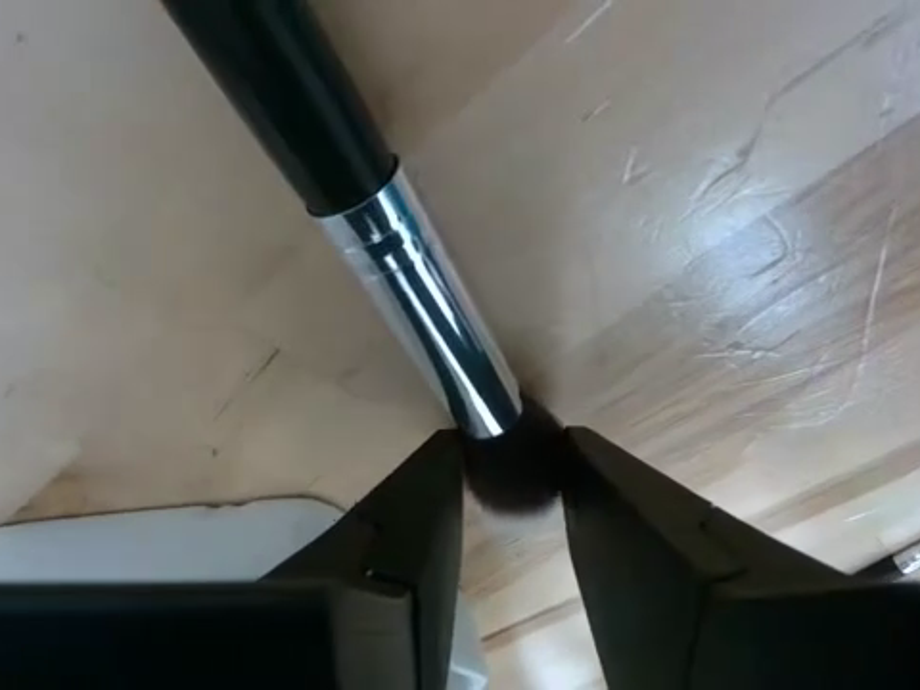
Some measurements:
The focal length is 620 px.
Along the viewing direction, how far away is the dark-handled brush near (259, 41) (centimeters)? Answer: I'd say 6.0 cm.
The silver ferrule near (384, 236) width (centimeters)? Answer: My estimate is 1.2 cm.
